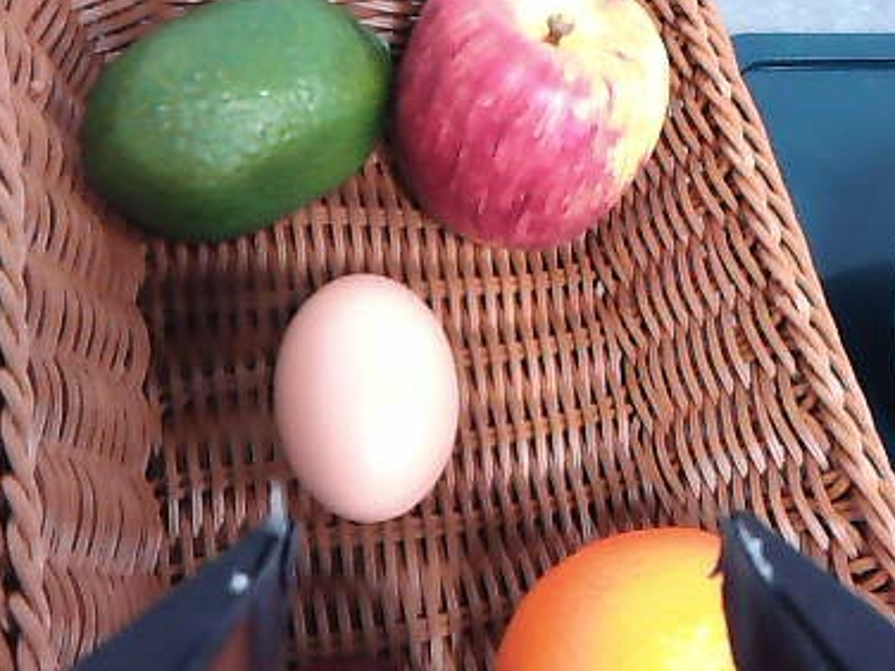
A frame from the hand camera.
(1) Which side of centre, right or left, is the only one the green avocado-like fruit @ <246, 105> is present in?
Solution: left
(2) Would pulling the pale tan egg @ <370, 398> toward the red-yellow apple mean dragging it to the left in the image?
Solution: no
(3) Of the pale tan egg @ <370, 398> or the red-yellow apple, which would a right-moving sweep hit last?
Solution: the red-yellow apple
(4) To move the green avocado-like fruit @ <246, 105> toward the frame edge it is already nearest, should the wrist yaw right or left?
Solution: right
